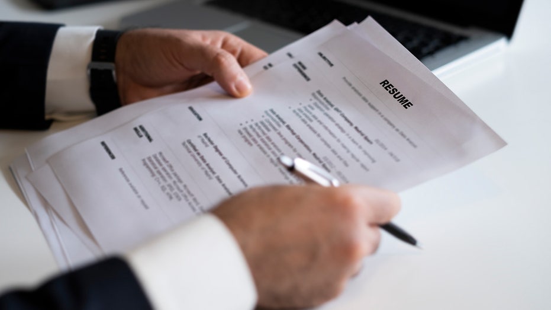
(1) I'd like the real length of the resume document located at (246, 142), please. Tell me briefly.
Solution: around 11.9 inches
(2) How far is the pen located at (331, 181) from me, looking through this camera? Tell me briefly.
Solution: 21.0 inches.
